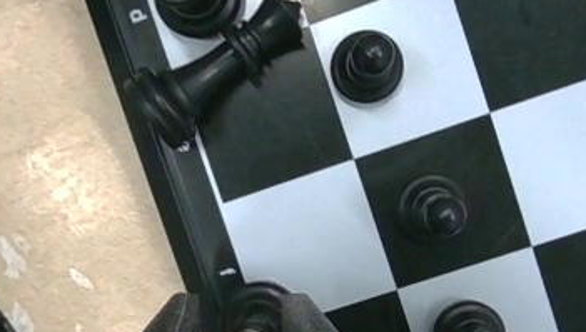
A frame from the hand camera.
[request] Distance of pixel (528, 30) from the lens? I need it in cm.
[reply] 16.5 centimeters.
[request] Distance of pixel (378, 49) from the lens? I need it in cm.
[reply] 16.1 centimeters.
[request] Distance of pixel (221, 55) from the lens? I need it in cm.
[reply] 15.7 centimeters.
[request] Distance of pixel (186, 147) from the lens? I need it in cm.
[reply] 16.7 centimeters.
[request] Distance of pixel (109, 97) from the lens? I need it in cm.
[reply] 18.5 centimeters.
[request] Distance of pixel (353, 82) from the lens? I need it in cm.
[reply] 16.1 centimeters.
